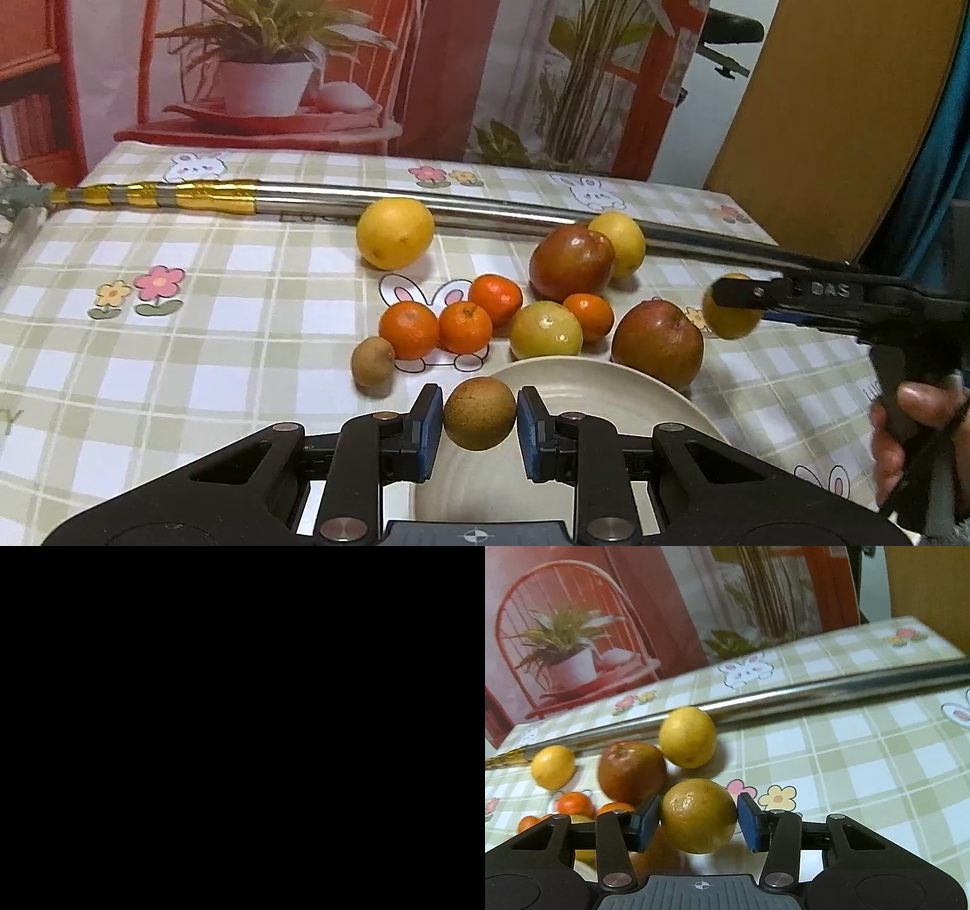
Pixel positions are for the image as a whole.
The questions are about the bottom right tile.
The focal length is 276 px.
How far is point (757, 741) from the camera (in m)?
0.267
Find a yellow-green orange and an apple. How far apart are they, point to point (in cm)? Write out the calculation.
Yellow-green orange: pixel (699, 816), depth ≈ 12.1 cm
Apple: pixel (631, 773), depth ≈ 23.5 cm
Gap across the image ≈ 5.9 cm
Depth gap = 23.5 − 12.1 = 11.4 cm
Straight-line distance = √(gap across the image² + depth gap²) = √(5.9² + 11.4²) = 12.8 cm
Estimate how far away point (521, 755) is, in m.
0.415
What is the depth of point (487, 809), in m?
0.370
